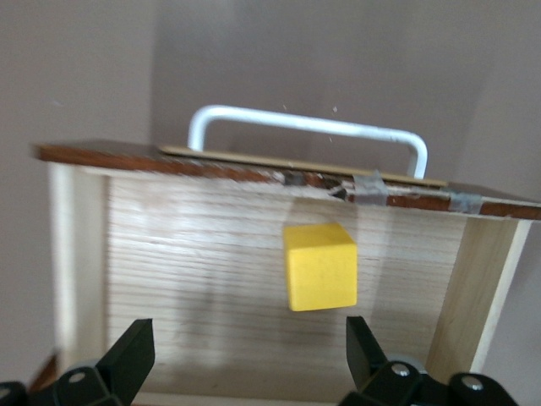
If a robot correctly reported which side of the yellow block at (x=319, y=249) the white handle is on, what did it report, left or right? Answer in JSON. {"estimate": "left"}
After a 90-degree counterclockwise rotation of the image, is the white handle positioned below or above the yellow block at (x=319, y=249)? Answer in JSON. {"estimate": "below"}
